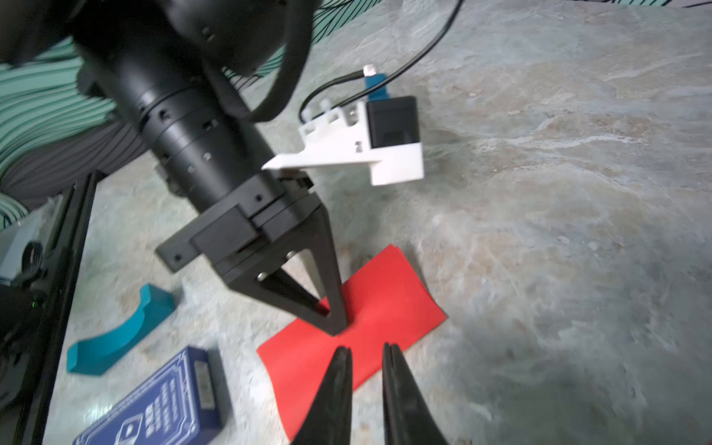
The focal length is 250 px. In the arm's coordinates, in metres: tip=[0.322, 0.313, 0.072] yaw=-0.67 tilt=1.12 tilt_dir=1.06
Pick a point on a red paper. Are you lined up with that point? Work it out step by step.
Red paper: at (394, 312)
Spot straight below the gripper: (400, 383)
Error right in the image ~ -0.001 m
Error up in the image ~ 0.039 m
Image right, in the arm's axes = (cos(yaw), sin(yaw)) = (cos(-0.67), sin(-0.67)) = (0.784, -0.621)
Image up, in the arm's axes = (-sin(yaw), cos(yaw)) = (0.621, 0.784)
Move = error right * image right + error up * image up = -0.001 * (0.784, -0.621) + 0.039 * (0.621, 0.784) = (0.023, 0.031) m
New position = tip + move = (0.322, 0.313) + (0.023, 0.031) = (0.345, 0.344) m
Distance to move = sqrt(0.023**2 + 0.031**2) = 0.039 m
Lined up (within 0.02 m)? 0.039 >= 0.02, so no
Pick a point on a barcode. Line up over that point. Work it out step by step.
Barcode: at (206, 399)
Spot straight below the gripper: (400, 383)
Error right in the image ~ -0.135 m
Error up in the image ~ -0.008 m
Image right, in the arm's axes = (cos(yaw), sin(yaw)) = (cos(-0.67), sin(-0.67)) = (0.784, -0.621)
Image up, in the arm's axes = (-sin(yaw), cos(yaw)) = (0.621, 0.784)
Move = error right * image right + error up * image up = -0.135 * (0.784, -0.621) + (-0.008) * (0.621, 0.784) = (-0.111, 0.078) m
New position = tip + move = (0.322, 0.313) + (-0.111, 0.078) = (0.211, 0.391) m
Distance to move = sqrt((-0.111)**2 + 0.078**2) = 0.136 m
Lined up already (within 0.02 m)? 0.136 >= 0.02, so no
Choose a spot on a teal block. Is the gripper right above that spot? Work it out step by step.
Teal block: at (92, 354)
Spot straight below the gripper: (400, 383)
Error right in the image ~ -0.264 m
Error up in the image ~ 0.021 m
Image right, in the arm's axes = (cos(yaw), sin(yaw)) = (cos(-0.67), sin(-0.67)) = (0.784, -0.621)
Image up, in the arm's axes = (-sin(yaw), cos(yaw)) = (0.621, 0.784)
Move = error right * image right + error up * image up = -0.264 * (0.784, -0.621) + 0.021 * (0.621, 0.784) = (-0.194, 0.180) m
New position = tip + move = (0.322, 0.313) + (-0.194, 0.180) = (0.128, 0.493) m
Distance to move = sqrt((-0.194)**2 + 0.180**2) = 0.265 m
Lined up (within 0.02 m)? 0.265 >= 0.02, so no
